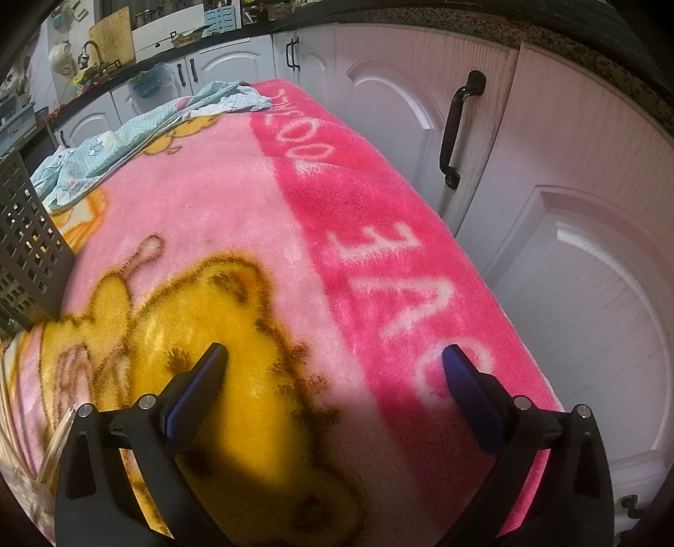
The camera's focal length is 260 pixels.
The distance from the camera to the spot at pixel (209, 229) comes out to 5.7 inches.
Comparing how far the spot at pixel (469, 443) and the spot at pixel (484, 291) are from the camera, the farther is the spot at pixel (484, 291).
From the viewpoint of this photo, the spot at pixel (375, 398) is 3.7 inches away.
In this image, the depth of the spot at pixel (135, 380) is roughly 3.6 inches.
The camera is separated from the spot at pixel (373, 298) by 4.7 inches.
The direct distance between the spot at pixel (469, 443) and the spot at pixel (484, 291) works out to 3.0 inches.
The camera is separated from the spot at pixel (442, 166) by 8.5 inches.
